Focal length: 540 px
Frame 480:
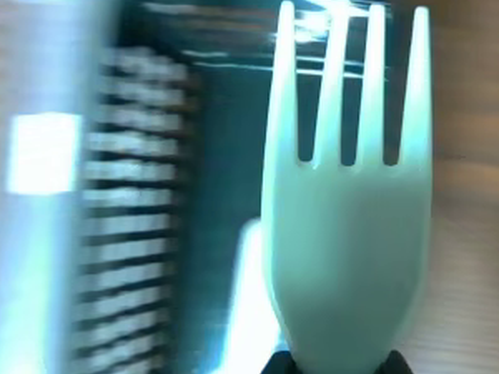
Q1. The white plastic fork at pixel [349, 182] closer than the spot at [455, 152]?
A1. yep

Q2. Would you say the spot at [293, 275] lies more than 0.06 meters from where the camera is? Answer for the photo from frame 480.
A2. yep

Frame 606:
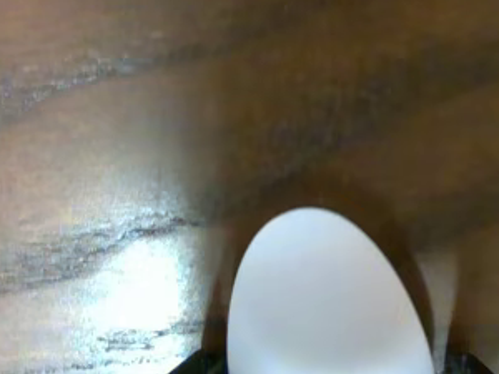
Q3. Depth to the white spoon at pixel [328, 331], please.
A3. 0.084 meters

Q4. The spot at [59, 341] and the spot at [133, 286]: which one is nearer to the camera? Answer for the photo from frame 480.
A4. the spot at [59, 341]

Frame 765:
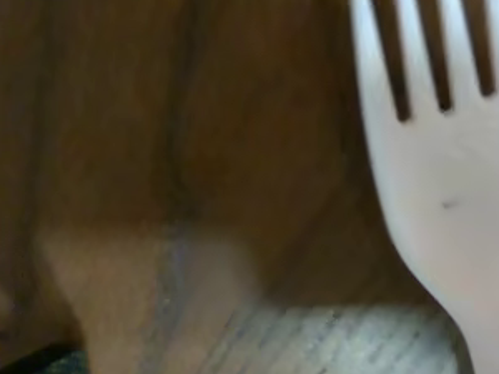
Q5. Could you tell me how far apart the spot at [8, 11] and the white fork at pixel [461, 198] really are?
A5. 0.071 meters

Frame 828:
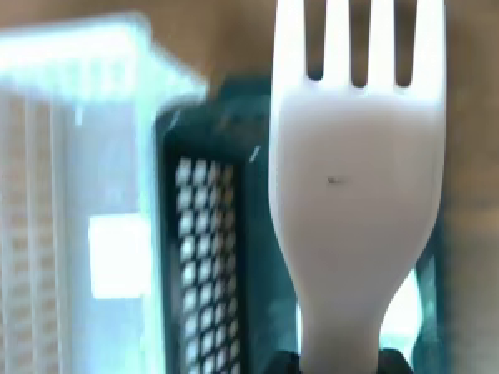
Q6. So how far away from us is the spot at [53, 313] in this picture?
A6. 0.358 meters

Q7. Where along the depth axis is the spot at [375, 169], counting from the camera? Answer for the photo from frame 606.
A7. 0.081 meters

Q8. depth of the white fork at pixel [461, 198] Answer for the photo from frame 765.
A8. 0.079 meters

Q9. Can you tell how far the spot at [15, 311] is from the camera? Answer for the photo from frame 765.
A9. 0.099 meters

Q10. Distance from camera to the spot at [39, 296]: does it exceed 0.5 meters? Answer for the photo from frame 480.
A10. nope

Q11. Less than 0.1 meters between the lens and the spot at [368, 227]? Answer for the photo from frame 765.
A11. yep

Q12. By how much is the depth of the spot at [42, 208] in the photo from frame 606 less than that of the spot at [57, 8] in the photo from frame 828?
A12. 0.284 meters

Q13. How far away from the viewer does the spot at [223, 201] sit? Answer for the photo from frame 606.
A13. 0.087 meters

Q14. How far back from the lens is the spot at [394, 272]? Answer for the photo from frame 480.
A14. 0.082 meters

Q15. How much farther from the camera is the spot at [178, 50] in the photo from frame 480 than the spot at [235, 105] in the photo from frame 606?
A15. 0.194 meters

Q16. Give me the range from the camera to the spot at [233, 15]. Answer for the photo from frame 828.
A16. 0.334 meters

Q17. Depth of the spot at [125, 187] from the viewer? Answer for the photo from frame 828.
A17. 0.356 meters

